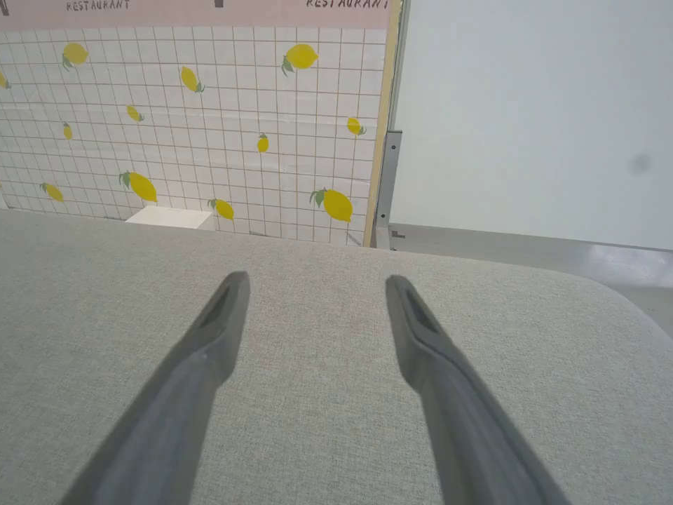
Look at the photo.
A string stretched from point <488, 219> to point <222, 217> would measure 31.3 in.
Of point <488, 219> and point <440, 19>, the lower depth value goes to point <440, 19>.
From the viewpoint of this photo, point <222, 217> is 39.4 in away.
